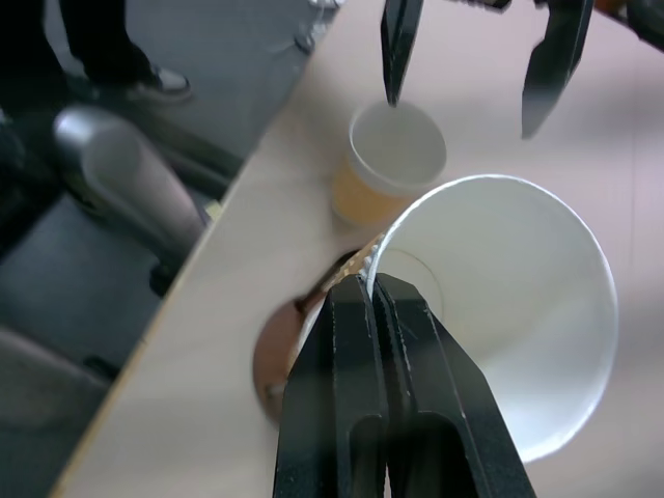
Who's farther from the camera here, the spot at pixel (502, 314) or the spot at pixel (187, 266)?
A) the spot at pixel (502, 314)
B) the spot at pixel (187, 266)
B
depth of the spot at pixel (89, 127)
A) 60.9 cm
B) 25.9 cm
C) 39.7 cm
C
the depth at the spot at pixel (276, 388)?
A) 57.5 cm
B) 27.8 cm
B
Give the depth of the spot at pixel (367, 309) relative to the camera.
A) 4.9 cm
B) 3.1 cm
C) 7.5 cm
C
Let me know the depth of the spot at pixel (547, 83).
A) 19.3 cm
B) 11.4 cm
A
